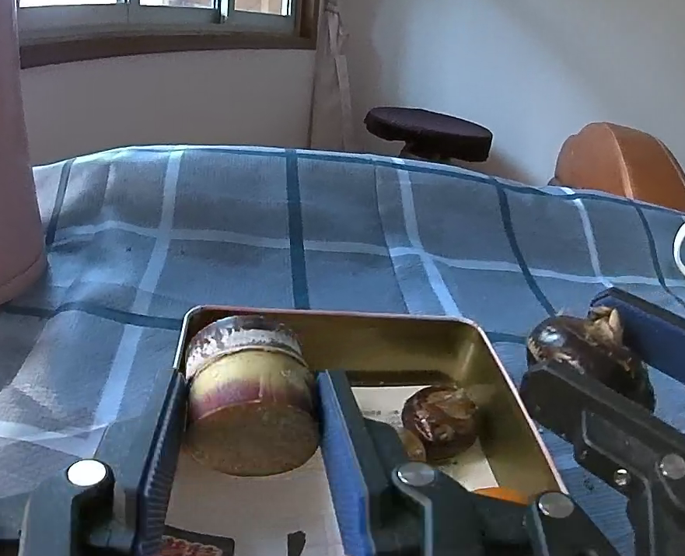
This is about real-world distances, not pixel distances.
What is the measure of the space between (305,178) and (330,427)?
0.333m

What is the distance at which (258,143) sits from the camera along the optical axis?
2044 millimetres

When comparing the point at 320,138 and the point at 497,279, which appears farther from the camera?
the point at 320,138

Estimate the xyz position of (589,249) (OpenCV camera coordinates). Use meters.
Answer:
(0.260, -0.026, 0.451)

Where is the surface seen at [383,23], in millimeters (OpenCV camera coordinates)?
(284, -1393, 2393)

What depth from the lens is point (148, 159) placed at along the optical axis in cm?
38.7

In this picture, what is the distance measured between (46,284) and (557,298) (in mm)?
406

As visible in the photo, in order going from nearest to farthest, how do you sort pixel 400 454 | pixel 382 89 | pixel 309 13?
pixel 400 454, pixel 309 13, pixel 382 89

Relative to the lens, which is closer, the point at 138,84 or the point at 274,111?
the point at 138,84

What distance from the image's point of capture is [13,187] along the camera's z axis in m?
0.259

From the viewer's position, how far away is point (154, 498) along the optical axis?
2.97 inches

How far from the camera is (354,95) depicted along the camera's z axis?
2624 millimetres

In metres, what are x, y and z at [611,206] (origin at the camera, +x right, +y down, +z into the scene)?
(0.311, -0.075, 0.479)

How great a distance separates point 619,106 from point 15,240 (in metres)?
2.664

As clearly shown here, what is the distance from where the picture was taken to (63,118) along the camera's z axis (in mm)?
1034

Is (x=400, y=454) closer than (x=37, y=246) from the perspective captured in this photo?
Yes

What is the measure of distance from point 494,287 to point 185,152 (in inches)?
11.40

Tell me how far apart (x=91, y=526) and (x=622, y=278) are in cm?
50.9

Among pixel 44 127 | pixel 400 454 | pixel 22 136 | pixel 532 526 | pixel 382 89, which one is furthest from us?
pixel 382 89

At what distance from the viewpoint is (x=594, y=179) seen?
1.501 meters

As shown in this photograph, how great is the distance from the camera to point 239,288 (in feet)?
1.065

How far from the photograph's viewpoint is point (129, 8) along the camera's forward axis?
117.1cm

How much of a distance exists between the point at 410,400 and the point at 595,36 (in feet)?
8.401
